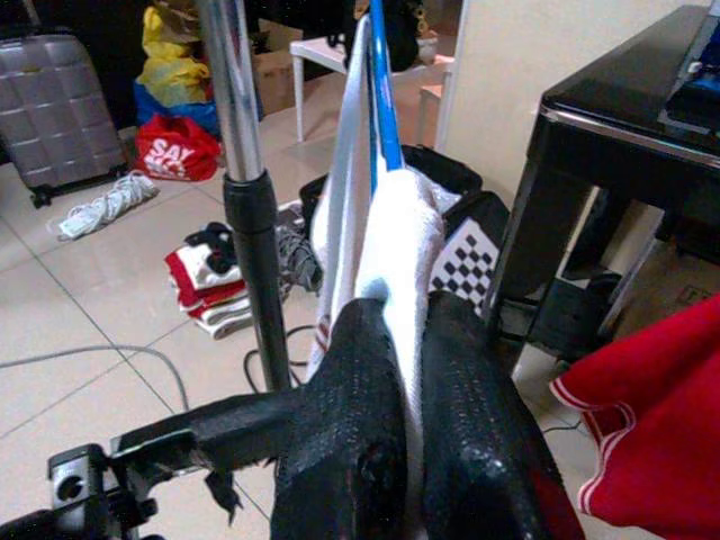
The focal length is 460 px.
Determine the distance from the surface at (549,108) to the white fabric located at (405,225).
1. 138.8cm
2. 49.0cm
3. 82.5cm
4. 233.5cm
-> 2. 49.0cm
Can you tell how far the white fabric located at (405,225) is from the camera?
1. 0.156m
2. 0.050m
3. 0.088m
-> 3. 0.088m
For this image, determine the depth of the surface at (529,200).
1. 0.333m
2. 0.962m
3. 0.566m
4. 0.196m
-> 3. 0.566m
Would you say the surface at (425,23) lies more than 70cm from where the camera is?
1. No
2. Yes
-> 2. Yes
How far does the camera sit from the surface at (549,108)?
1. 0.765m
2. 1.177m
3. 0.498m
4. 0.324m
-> 3. 0.498m
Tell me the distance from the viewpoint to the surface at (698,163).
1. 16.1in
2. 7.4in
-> 1. 16.1in
